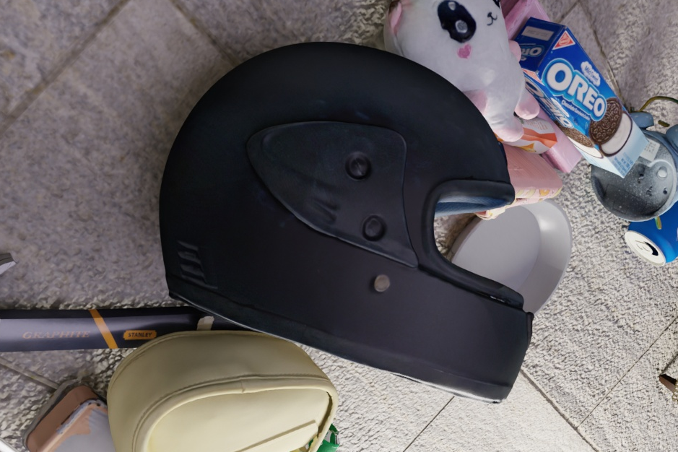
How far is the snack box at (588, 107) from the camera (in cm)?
72.2
